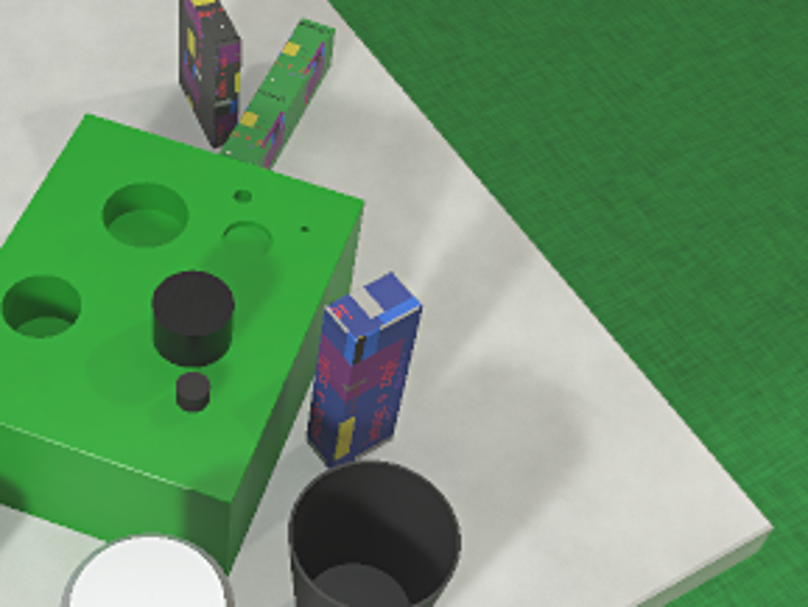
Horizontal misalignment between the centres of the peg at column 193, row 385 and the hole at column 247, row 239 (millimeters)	97
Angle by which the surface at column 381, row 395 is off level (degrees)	90
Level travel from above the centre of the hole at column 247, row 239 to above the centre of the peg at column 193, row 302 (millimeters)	64
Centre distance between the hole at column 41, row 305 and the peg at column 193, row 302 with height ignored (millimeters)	72
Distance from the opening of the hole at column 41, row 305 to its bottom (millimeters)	34
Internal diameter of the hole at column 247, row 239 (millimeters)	25
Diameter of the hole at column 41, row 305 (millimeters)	37
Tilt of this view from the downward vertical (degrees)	38
